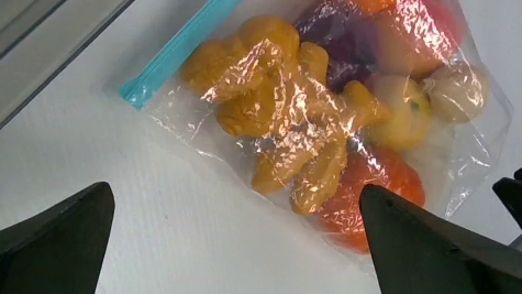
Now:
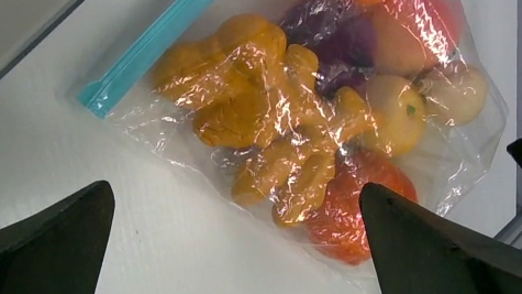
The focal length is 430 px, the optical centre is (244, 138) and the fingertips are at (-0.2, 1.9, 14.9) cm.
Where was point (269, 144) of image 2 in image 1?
[286, 134]
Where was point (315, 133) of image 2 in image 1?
[328, 124]
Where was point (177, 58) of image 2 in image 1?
[204, 55]
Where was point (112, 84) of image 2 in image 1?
[148, 78]
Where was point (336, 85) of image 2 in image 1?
[346, 79]
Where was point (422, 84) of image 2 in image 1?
[425, 83]
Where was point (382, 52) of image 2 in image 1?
[387, 52]
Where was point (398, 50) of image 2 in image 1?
[402, 50]
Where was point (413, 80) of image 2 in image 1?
[417, 80]
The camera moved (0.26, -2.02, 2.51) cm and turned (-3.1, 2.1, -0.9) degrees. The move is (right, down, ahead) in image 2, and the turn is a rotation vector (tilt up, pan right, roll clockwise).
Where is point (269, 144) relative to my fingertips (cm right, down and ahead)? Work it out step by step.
Match in image 1: (286, 134)
Lens distortion: small
Corrected for the turn = (286, 134) rotated by (3.1, -2.1, 0.9) degrees = (270, 111)
Parallax in y = 111 - 144 = -33 px
Pixels from centre = 111 - 138 = -27 px
Depth = (focal length · move down - pixels from centre · move ahead) / parallax = (430 · (-2.02) - (-27) · 2.51) / (-33) = (-868.6 - (-67.77)) / (-33) = -800.83 / (-33) = 24.3 cm
Right of the camera = (x - centre x) · depth / focal length = (269 - 244) · 24.3 / 430 = 1.4 cm
Down from the camera = (y - centre y) · depth / focal length = (144 - 138) · 24.3 / 430 = 0.3 cm
Offset = (right, down, depth) - fingertips = (1.4, 0.3, 24.3) - (-0.2, 1.9, 14.9) = (1.6, -1.6, 9.4) cm
Is that point where the fingertips would close? no
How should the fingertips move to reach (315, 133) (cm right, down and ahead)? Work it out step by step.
Match in image 1: (328, 124)
Lens distortion: small
Corrected for the turn = (328, 124) rotated by (3.1, -2.1, 0.9) degrees = (312, 102)
Parallax in y = 102 - 133 = -31 px
Pixels from centre = 102 - 138 = -36 px
Depth = (focal length · move down - pixels from centre · move ahead) / parallax = (430 · (-2.02) - (-36) · 2.51) / (-31) = (-868.6 - (-90.36)) / (-31) = -778.24 / (-31) = 25.1 cm
Right of the camera = (x - centre x) · depth / focal length = (315 - 244) · 25.1 / 430 = 4.1 cm
Down from the camera = (y - centre y) · depth / focal length = (133 - 138) · 25.1 / 430 = -0.3 cm
Offset = (right, down, depth) - fingertips = (4.1, -0.3, 25.1) - (-0.2, 1.9, 14.9) = (4.3, -2.2, 10.2) cm
Is that point where the fingertips would close? no
